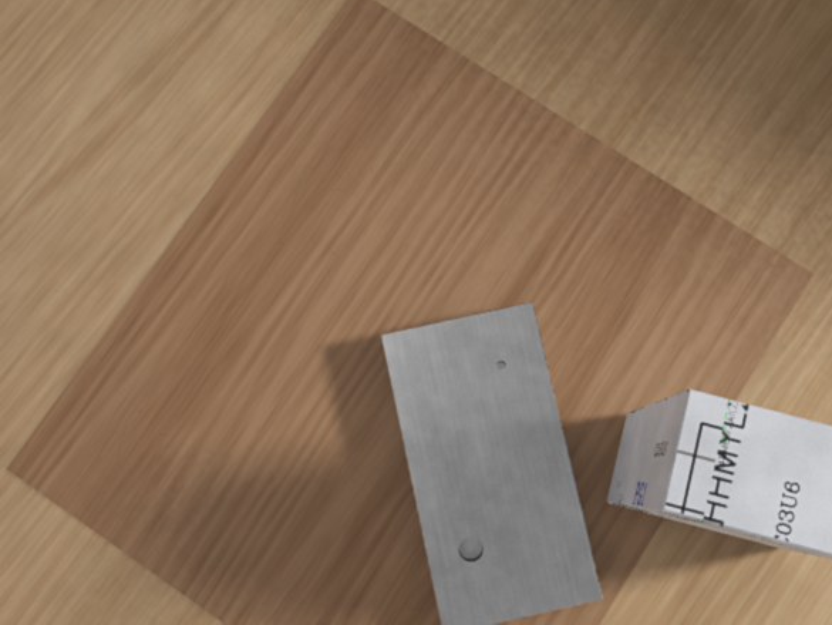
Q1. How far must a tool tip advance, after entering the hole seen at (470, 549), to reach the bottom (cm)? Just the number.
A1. 2.0

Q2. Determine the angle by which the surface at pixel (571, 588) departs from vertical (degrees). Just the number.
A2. 90

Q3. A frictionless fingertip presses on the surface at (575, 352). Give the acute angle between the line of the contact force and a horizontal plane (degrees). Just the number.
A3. 90

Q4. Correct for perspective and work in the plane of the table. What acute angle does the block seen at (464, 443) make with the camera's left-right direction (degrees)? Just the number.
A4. 78

